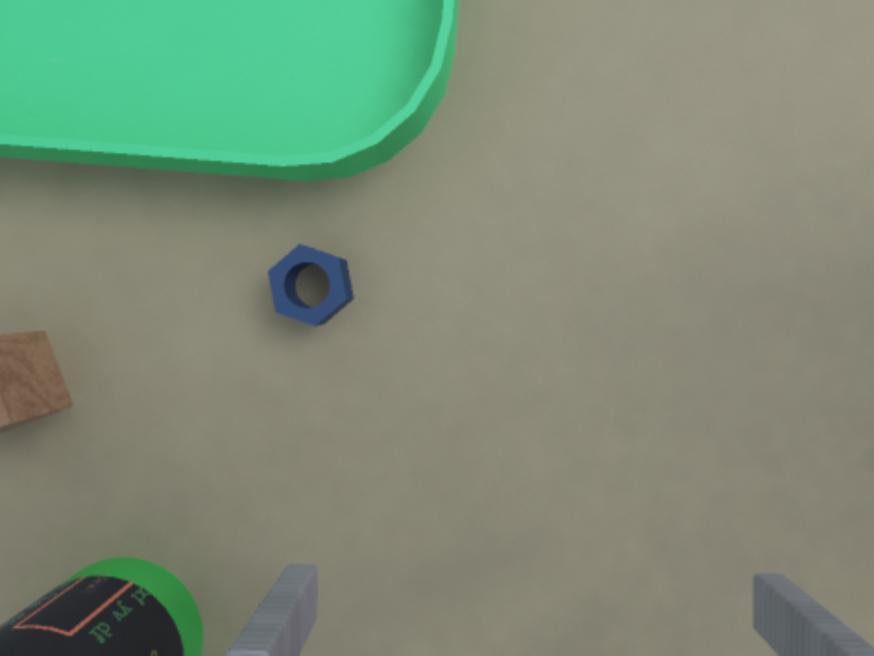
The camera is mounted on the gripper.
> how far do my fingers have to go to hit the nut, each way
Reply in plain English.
The end effector reaches the nut with its fingertips after moving 8.0 centimetres left, 7.7 centimetres up and 6.5 centimetres forward.
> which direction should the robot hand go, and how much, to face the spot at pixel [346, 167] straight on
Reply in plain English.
In the plane at right angles to the fingers, the tool must move to align with the spot at pixel [346, 167] by 5.9 centimetres left and 12.3 centimetres up.
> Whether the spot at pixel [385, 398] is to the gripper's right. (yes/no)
no
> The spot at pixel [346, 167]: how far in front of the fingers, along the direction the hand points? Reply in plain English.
Along the gripper's pointing direction, the spot at pixel [346, 167] lies ahead of the fingertips by 5.8 centimetres.
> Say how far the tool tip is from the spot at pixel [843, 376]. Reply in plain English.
Right now, the spot at pixel [843, 376] is 15.0 centimetres from the gripper tips.
